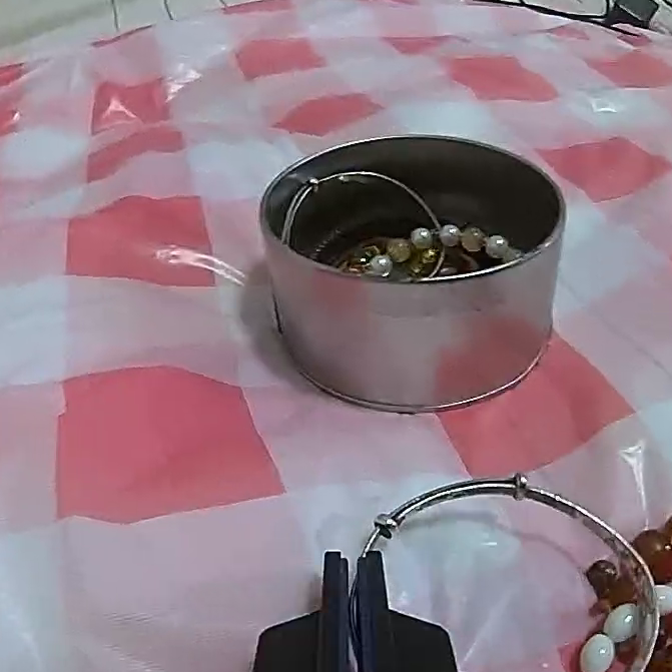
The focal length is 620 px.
the red-checked plastic sheet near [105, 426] / the shiny round metal tin near [413, 285] distance:
8.7 centimeters.
object width the shiny round metal tin:
8.7 centimeters.
camera-to-red-checked plastic sheet distance:
15.0 centimeters.
